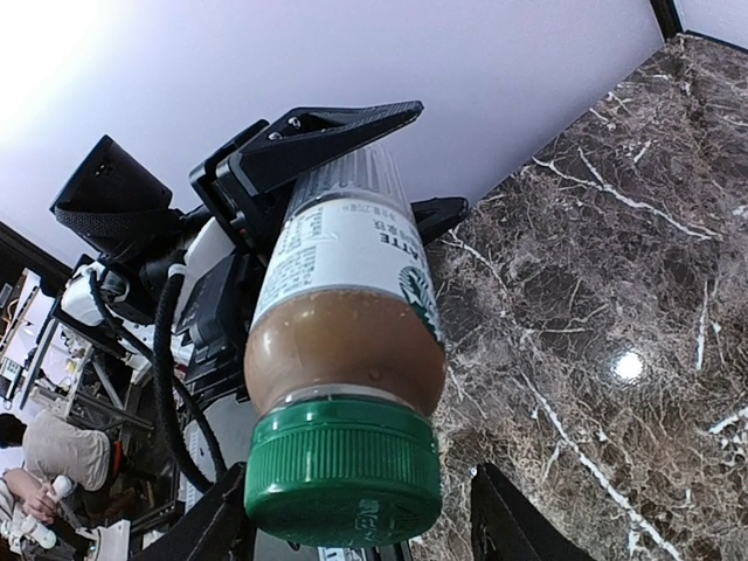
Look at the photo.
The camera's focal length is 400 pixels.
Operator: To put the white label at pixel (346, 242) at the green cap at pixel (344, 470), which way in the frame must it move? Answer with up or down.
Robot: down
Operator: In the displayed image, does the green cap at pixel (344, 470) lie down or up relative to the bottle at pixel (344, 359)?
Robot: down
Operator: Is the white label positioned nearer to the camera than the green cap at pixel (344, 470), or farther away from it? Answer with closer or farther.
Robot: farther
